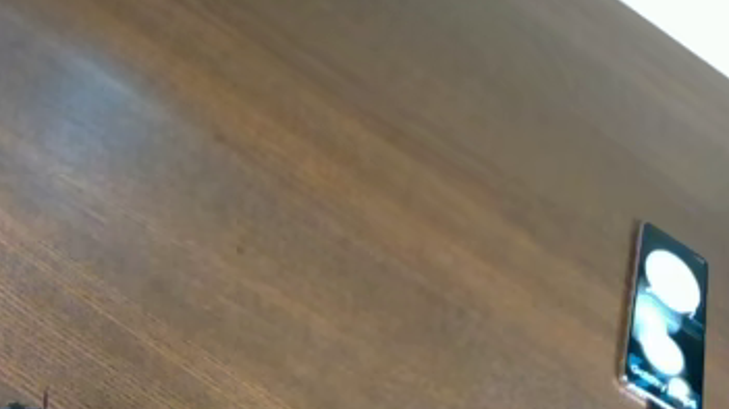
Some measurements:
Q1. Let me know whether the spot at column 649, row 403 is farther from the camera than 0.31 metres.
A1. Yep.

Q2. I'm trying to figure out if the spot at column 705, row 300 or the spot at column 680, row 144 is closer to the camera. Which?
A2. spot at column 705, row 300

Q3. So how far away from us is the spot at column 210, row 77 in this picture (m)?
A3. 0.473

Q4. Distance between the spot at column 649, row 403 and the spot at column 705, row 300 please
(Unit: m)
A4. 0.133

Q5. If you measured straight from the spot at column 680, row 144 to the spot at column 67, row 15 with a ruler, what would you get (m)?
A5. 0.572

